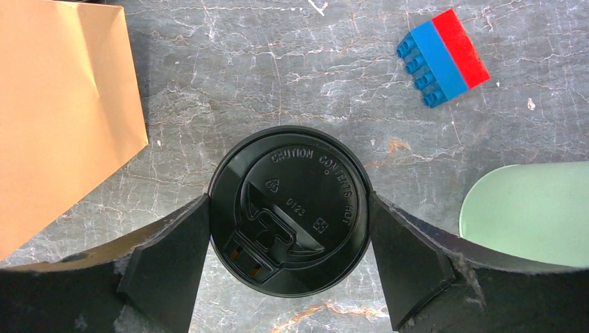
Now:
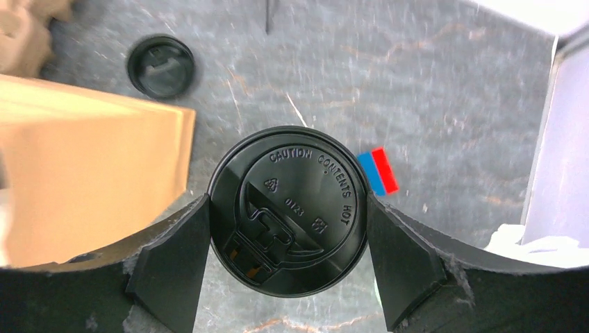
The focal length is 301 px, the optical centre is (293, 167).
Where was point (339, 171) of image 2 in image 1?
moved
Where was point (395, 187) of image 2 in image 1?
[480, 76]
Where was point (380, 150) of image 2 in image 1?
[447, 14]
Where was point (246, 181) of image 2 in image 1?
moved
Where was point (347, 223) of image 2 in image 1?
moved
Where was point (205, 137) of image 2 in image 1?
[161, 54]
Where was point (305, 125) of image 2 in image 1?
[313, 6]
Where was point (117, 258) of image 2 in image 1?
on the gripper
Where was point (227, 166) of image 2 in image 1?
moved
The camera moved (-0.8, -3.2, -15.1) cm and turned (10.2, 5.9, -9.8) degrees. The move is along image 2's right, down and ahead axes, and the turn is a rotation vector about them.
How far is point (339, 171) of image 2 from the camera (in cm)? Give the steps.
Match in image 1: it moved, so can't triangulate
Depth ≈ 14.6 cm
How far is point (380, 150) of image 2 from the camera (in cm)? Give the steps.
Match in image 1: (447, 14)
Lens distortion: small
Corrected for the turn = (447, 14) rotated by (-10.2, -5.9, 9.8) degrees = (419, 104)
Shift in y = 104 − 150 = -46 px
Pixels from centre = 104 − 167 = -63 px
Depth = (focal length × move down − pixels from centre × move ahead) ÷ shift = (301 × (-3.2) − (-63) × (-15.1)) ÷ (-46) = (-963.2 − 951.3) ÷ (-46) = -1914.5 ÷ (-46) = 41.6 cm
